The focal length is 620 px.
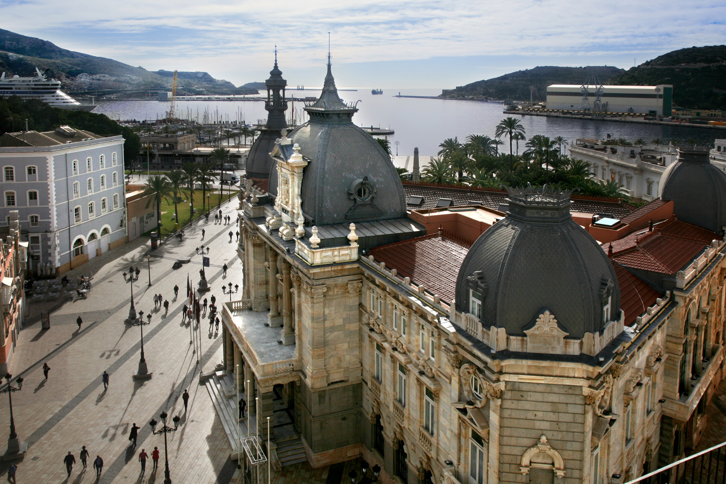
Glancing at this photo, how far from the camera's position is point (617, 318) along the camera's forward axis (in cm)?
2519

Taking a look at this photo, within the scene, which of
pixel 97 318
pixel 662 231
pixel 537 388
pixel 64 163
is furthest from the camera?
pixel 64 163

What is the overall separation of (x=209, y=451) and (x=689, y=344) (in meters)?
30.6

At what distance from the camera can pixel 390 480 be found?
35.7 metres

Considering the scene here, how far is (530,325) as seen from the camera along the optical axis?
23.8 m

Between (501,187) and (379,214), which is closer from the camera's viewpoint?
(379,214)

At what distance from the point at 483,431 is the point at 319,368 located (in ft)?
49.1

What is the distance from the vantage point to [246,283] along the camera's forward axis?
5499cm

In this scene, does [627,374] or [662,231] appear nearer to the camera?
[627,374]

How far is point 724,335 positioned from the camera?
45.0 m

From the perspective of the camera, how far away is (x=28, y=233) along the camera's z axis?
250 feet

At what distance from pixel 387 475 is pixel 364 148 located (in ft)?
67.1

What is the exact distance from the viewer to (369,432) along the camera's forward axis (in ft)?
127

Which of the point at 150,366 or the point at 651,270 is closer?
the point at 651,270

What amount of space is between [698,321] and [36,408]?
45.8 meters

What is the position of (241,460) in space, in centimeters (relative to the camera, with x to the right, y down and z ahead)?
(-748, 1346, 3836)

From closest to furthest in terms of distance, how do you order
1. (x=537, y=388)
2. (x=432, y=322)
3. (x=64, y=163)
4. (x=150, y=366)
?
(x=537, y=388) → (x=432, y=322) → (x=150, y=366) → (x=64, y=163)

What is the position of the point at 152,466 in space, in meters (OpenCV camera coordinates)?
(-13.54, 14.44, 40.21)

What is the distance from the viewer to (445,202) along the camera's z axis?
4975 cm

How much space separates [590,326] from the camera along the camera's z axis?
23.7 m

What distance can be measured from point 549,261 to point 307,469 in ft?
74.7

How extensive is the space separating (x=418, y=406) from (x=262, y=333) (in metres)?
16.6

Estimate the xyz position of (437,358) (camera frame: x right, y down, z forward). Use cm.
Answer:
(350, 542, 2910)
